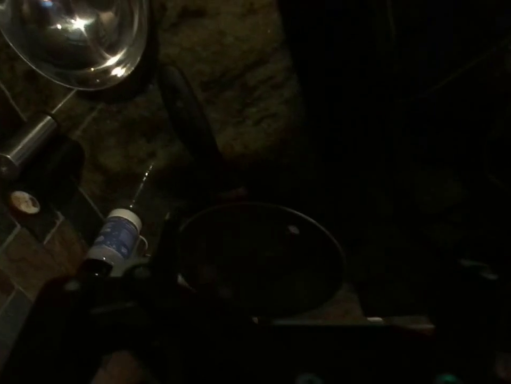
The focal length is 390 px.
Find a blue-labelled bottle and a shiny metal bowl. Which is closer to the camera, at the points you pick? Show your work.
Blue-labelled bottle: pixel (116, 237), depth ~ 45.6 cm
Shiny metal bowl: pixel (78, 42), depth ~ 31.9 cm
Depths: 31.9 < 45.6
Closer to the camera: shiny metal bowl
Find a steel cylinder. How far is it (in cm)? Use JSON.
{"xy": [25, 146], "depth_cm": 38.4}
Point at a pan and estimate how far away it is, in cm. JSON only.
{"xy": [265, 261], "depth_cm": 50.4}
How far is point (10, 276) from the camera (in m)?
0.366
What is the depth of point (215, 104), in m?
0.380
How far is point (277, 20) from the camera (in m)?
0.319
